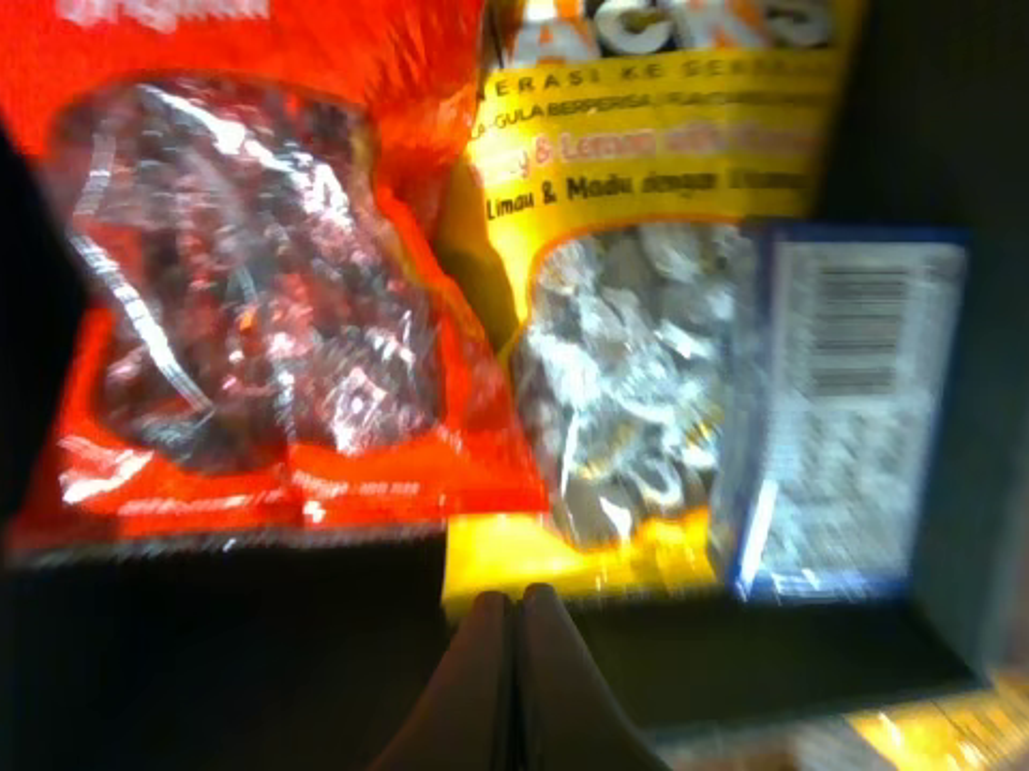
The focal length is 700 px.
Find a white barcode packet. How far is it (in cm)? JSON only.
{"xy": [849, 303], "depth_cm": 12.6}
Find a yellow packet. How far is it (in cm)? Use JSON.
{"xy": [663, 138], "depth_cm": 14.1}
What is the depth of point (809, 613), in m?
0.164
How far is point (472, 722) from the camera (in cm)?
6.0
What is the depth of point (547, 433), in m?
0.162
